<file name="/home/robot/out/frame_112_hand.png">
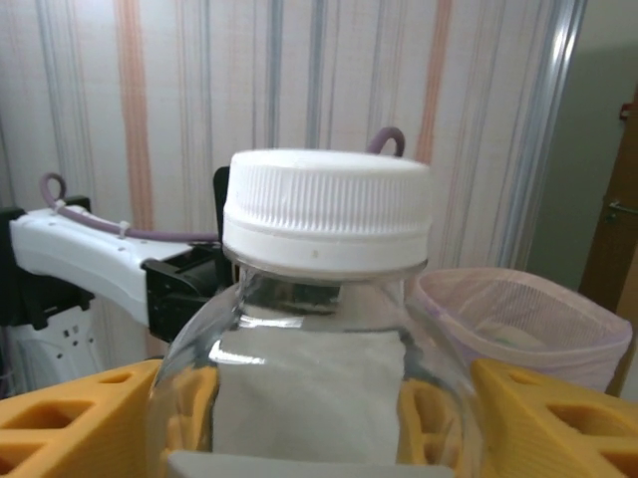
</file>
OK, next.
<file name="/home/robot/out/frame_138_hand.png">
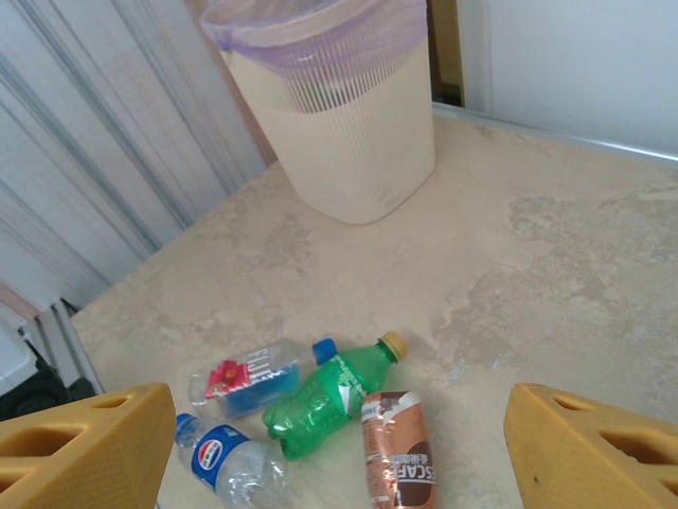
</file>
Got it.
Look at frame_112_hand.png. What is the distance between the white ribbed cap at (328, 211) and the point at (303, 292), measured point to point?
0.019 m
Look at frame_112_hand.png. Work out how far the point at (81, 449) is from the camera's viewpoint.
0.061 m
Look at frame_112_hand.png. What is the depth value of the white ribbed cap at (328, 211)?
0.081 m
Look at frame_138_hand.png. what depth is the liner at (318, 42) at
0.421 m
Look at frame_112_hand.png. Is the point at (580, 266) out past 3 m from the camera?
no
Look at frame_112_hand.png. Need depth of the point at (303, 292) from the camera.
0.086 m
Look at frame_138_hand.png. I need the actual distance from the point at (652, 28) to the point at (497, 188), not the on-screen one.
0.272 m
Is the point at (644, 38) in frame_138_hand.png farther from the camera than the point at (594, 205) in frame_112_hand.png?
no
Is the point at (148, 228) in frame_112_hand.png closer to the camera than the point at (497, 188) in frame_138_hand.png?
no
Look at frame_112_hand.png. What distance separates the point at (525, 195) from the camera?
0.826 m
